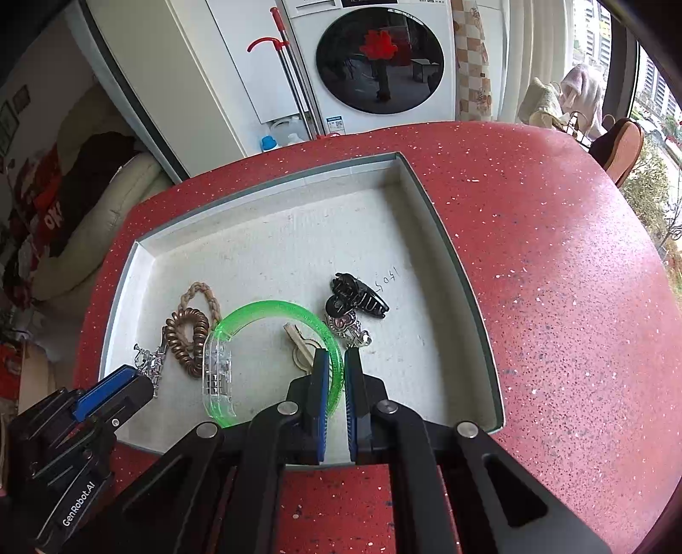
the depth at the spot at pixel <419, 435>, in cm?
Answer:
6.1cm
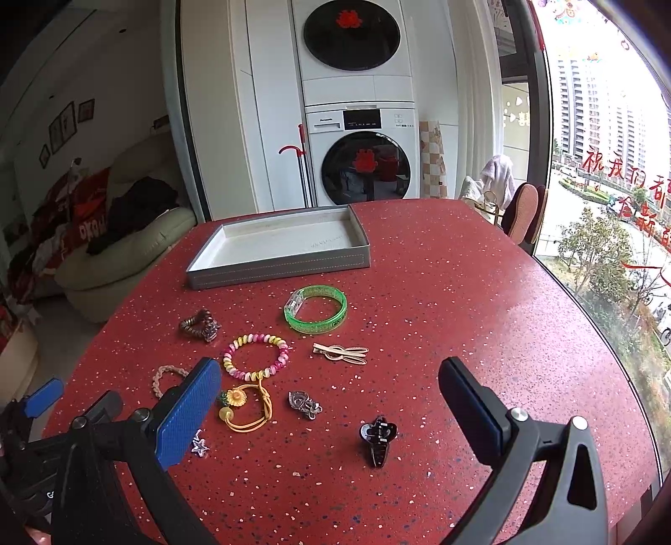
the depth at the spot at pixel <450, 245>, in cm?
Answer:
41.9cm
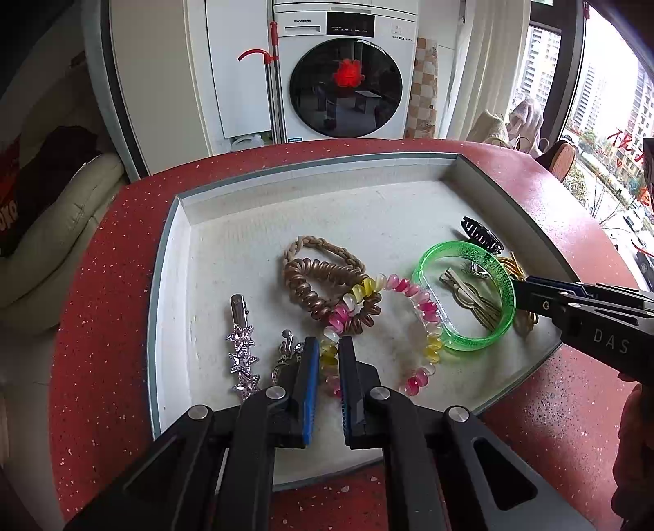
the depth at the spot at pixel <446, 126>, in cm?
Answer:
108.5cm
